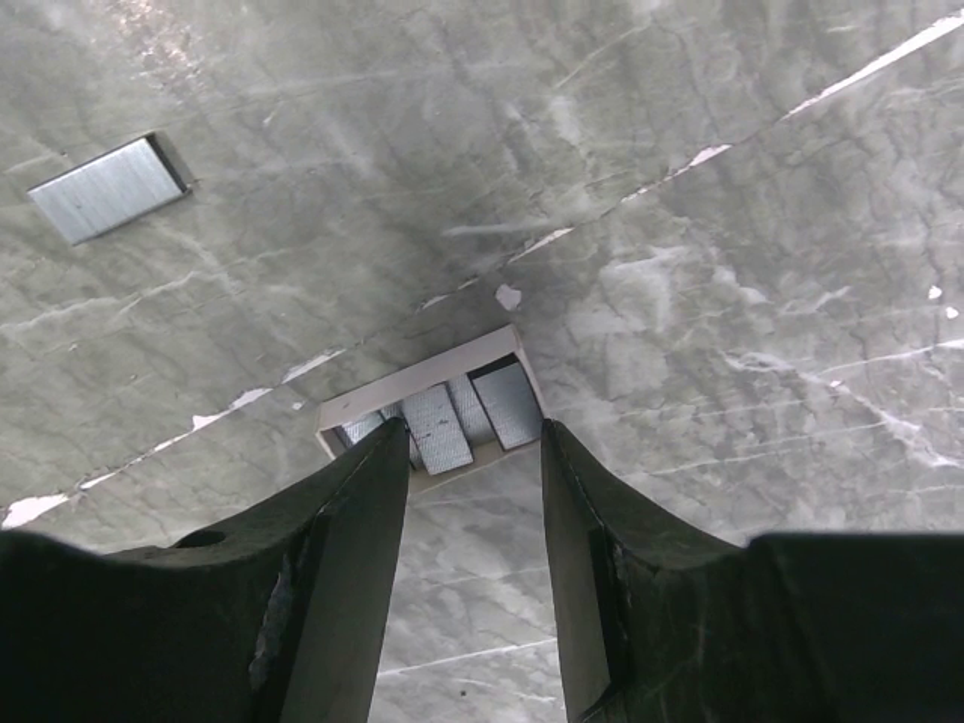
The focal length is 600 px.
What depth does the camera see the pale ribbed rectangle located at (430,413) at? 147 mm
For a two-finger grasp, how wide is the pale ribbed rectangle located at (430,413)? 12 mm
